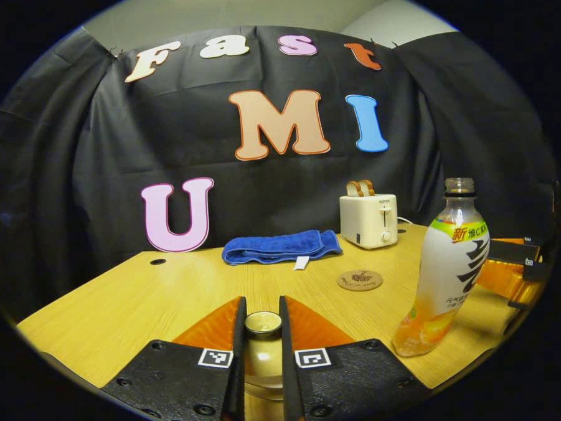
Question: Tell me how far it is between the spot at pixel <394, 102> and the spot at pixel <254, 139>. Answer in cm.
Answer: They're about 69.6 centimetres apart.

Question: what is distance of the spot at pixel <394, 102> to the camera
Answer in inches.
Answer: I'd estimate 27.1 inches.

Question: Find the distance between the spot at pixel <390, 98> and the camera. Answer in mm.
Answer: Estimated at 695 millimetres.

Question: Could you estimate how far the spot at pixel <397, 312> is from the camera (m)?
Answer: Around 0.209 metres.

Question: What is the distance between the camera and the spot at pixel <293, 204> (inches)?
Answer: Close to 28.0 inches.

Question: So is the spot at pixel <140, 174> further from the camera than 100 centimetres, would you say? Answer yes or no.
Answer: no

